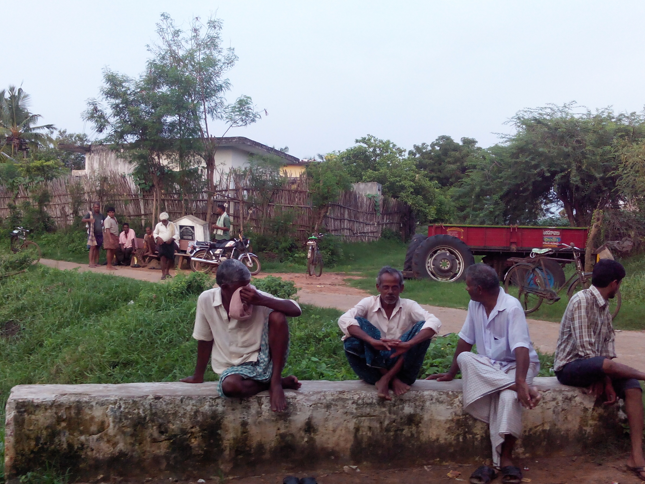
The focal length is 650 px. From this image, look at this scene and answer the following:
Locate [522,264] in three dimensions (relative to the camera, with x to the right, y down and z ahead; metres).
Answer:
(3.34, 0.37, 11.15)

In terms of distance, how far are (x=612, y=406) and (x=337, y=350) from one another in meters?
2.88

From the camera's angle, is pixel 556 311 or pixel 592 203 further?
pixel 592 203

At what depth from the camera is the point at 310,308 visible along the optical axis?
9072 millimetres

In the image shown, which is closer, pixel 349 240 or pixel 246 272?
pixel 246 272

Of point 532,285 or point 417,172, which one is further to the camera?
point 417,172

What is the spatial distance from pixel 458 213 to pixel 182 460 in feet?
68.9

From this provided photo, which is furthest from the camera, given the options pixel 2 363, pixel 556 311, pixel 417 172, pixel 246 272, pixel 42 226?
pixel 417 172

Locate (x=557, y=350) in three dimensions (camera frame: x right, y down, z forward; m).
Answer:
(1.61, 0.75, 4.60)

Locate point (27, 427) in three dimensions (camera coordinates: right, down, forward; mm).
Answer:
(-1726, 1082, 3724)

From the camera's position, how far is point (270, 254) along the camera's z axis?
1780 centimetres

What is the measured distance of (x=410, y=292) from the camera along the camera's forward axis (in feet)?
39.0

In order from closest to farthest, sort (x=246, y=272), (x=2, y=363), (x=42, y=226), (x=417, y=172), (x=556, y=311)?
1. (x=246, y=272)
2. (x=2, y=363)
3. (x=556, y=311)
4. (x=42, y=226)
5. (x=417, y=172)

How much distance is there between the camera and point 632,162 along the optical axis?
1493 cm

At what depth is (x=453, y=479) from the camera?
409cm

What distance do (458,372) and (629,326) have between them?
5707mm

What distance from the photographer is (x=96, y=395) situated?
389 cm

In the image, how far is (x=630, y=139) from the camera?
739 inches

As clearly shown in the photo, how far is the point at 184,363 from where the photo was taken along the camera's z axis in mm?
6375

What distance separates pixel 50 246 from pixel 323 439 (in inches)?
642

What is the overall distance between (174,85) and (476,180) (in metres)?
10.4

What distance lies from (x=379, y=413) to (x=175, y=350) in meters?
3.10

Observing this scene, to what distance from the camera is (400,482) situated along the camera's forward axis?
4.04 m
